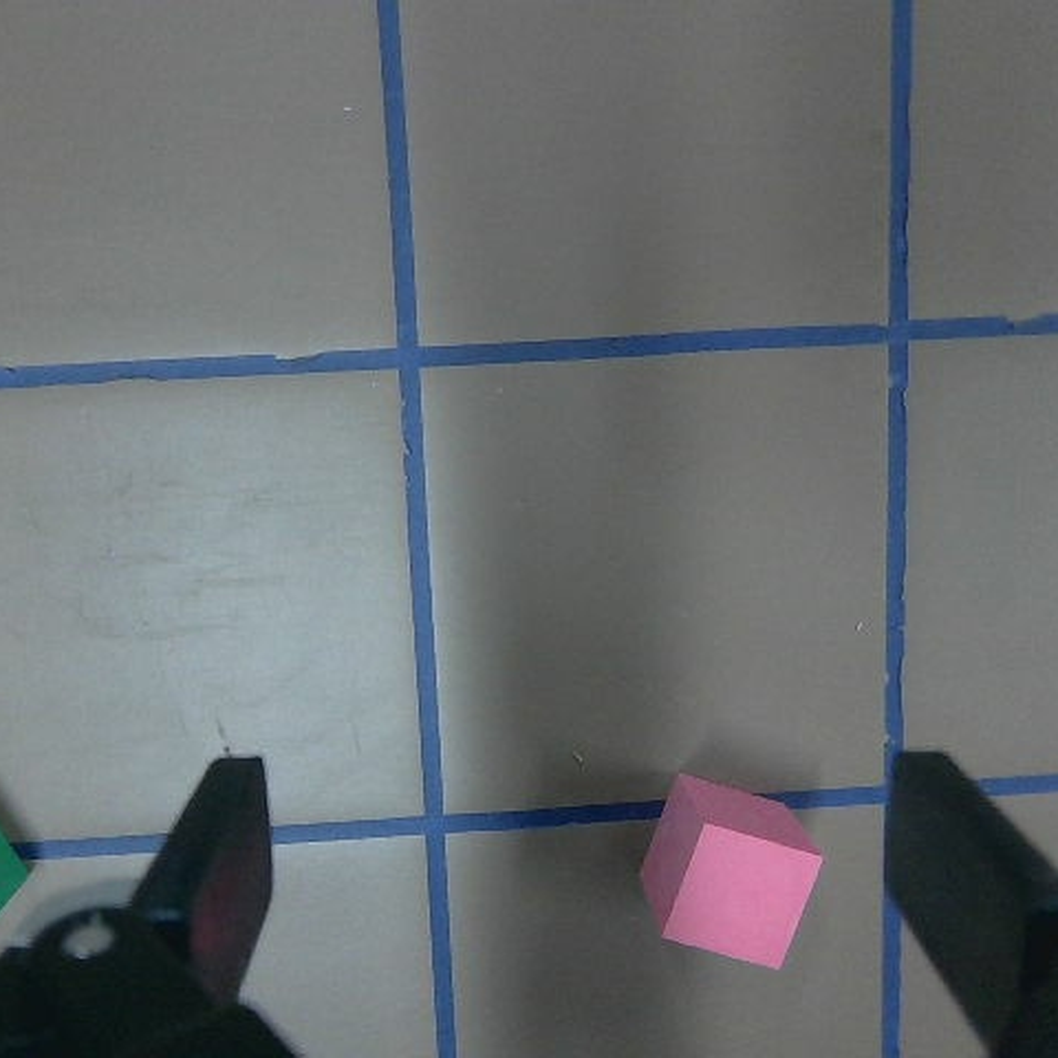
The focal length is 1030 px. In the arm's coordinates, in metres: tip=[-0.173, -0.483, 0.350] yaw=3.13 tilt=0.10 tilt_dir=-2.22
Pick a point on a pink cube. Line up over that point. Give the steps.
Pink cube: at (732, 865)
Where the gripper would land: (499, 516)
Error right in the image ≈ 0.105 m
Error up in the image ≈ -0.158 m
Image right, in the arm's axes = (cos(yaw), sin(yaw)) = (cos(3.13), sin(3.13)) = (-1.000, 0.012)
Image up, in the arm's axes = (-sin(yaw), cos(yaw)) = (-0.012, -1.000)
Move = error right × image right + error up × image up = 0.105 × (-1.000, 0.012) + (-0.158) × (-0.012, -1.000) = (-0.103, 0.159) m
New position = tip + move = (-0.173, -0.483) + (-0.103, 0.159) = (-0.276, -0.324) m
Length of the move = √((-0.103)² + 0.159²) = 0.189 m
Lined up to begin with (within 0.02 m)? 0.189 ≥ 0.02, so no
